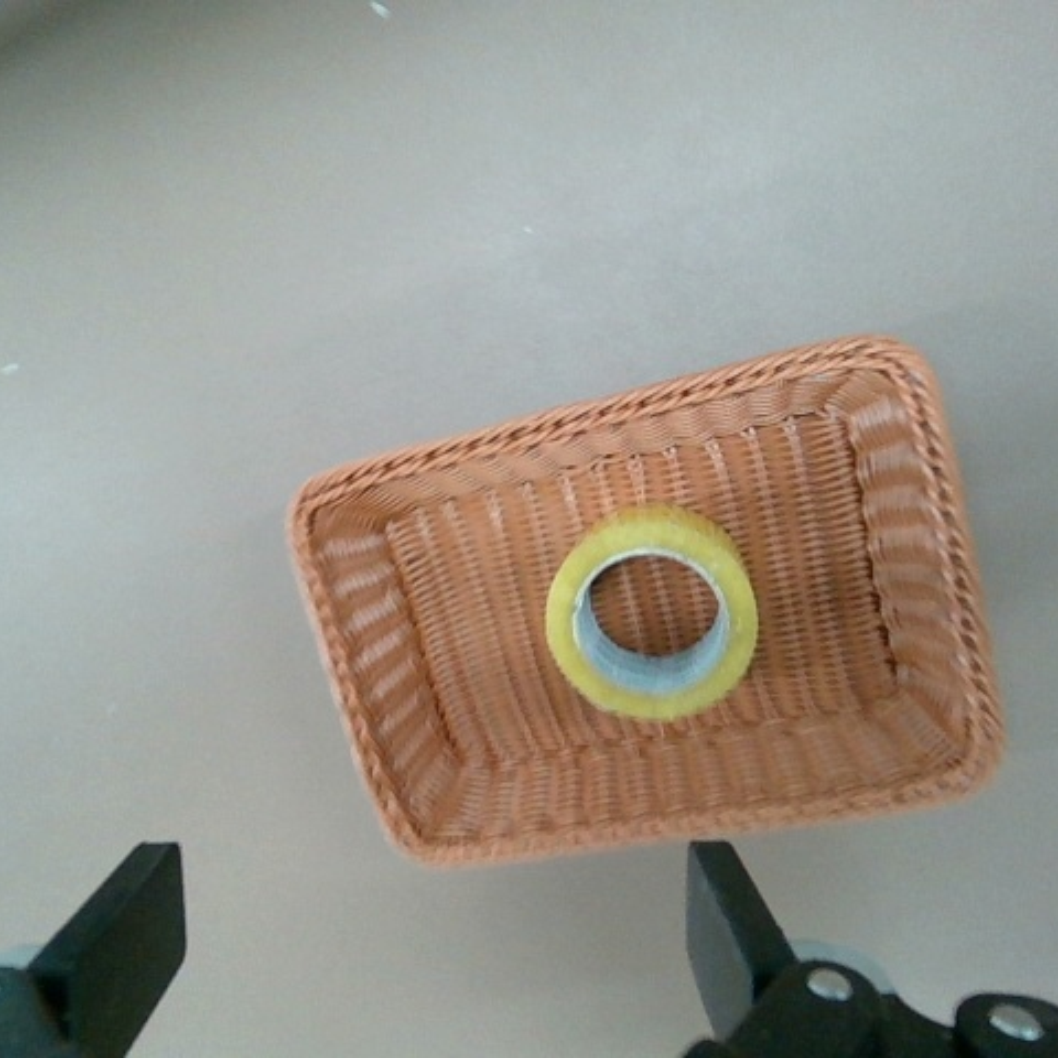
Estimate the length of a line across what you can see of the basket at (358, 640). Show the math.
Real size ≈ 34.4 cm
Edges: (340, 707), (970, 550)
Size in the image = √((970 − 340)² + (707 − 550)²) = 649 px
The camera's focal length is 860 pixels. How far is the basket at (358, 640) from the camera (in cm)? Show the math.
Distance from the camera = focal length × real size / size in the image = 860 × 34.4 / 649 = 45.6 cm
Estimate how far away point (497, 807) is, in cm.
52.0
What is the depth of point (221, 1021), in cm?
64.7
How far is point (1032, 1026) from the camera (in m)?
0.093
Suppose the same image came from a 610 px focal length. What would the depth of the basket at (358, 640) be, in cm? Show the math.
Distance from the camera = focal length × real size / size in the image = 610 × 34.4 / 649 = 32.3 cm
